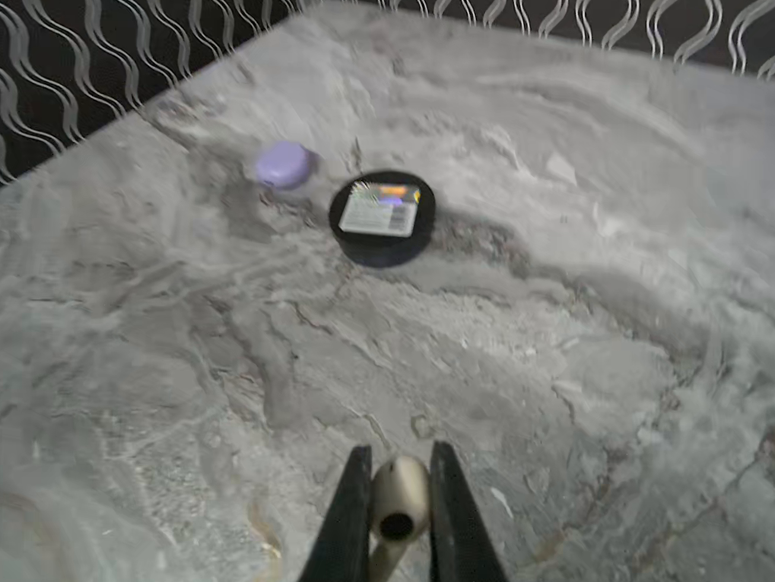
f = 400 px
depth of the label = 302mm.
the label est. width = 55mm.
